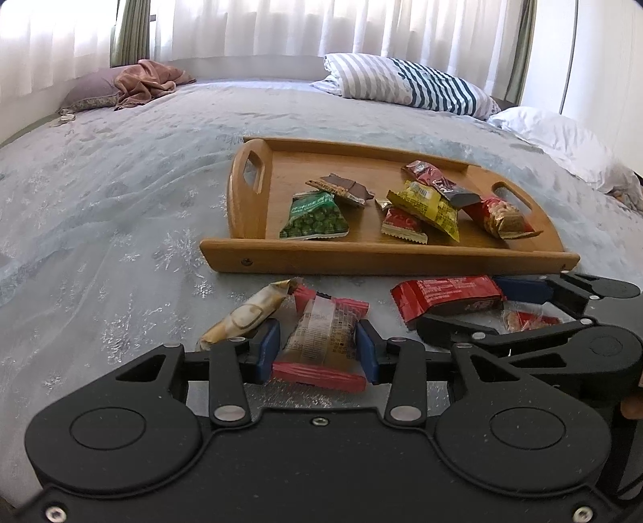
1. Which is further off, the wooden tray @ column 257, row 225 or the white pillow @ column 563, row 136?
The white pillow.
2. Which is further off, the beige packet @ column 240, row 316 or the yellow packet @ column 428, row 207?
The yellow packet.
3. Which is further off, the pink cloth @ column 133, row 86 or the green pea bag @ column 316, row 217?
The pink cloth.
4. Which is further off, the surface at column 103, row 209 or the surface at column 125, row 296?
The surface at column 103, row 209.
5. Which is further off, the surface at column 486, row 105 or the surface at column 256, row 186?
The surface at column 486, row 105.
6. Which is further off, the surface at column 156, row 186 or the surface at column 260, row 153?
The surface at column 260, row 153.
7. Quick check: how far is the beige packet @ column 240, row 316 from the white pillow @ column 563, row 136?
Estimated: 141.1 cm.
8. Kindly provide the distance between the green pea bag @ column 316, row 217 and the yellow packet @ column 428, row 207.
About 10.5 cm, straight-line.
